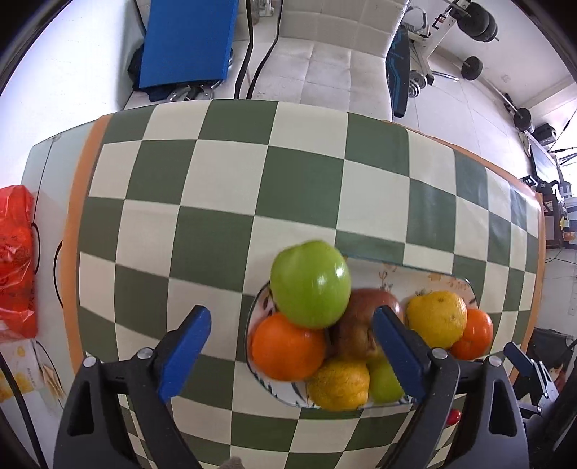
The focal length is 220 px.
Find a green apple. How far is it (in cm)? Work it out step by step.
Pixel: (309, 274)
Endpoints: (273, 297), (349, 274)
Span in pixels = sqrt((349 - 273)^2 + (297 - 274)^2) = 79 px
Real span: about 5.3 cm
Distance from the camera = focal length * real span / span in pixels = 220 * 5.3 / 79 = 14.8 cm
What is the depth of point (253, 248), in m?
0.21
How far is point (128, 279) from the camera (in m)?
0.20
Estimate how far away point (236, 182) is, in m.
0.21
